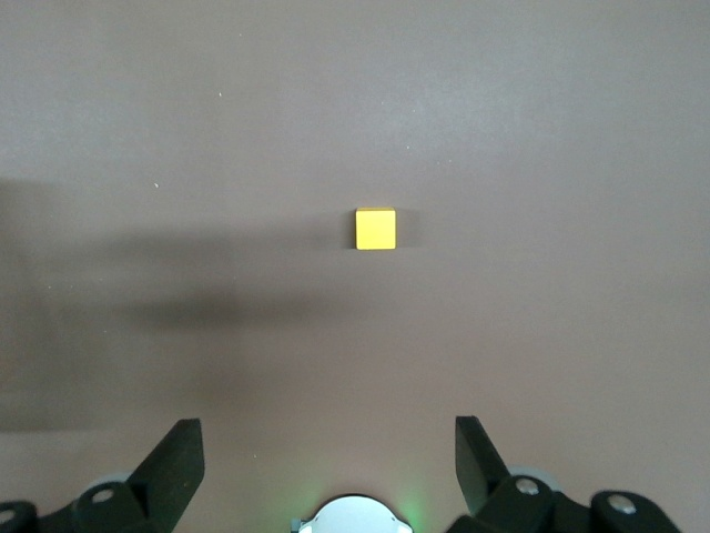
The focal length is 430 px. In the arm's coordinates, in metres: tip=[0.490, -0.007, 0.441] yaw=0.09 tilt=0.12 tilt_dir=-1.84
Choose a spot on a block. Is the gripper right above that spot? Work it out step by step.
Block: pixel (375, 222)
Spot straight below the gripper: (359, 243)
Error right in the image ≈ 0.021 m
Error up in the image ≈ 0.026 m
Image right, in the arm's axes = (cos(yaw), sin(yaw)) = (cos(0.09), sin(0.09)) = (0.996, 0.090)
Image up, in the arm's axes = (-sin(yaw), cos(yaw)) = (-0.090, 0.996)
Move = error right × image right + error up × image up = 0.021 × (0.996, 0.090) + 0.026 × (-0.090, 0.996) = (0.019, 0.028) m
Goal = tip + move = (0.490, -0.007) + (0.019, 0.028) = (0.509, 0.021) m
Length of the move = √(0.019² + 0.028²) = 0.034 m
Lined up (within 0.02 m)? 0.034 ≥ 0.02, so no
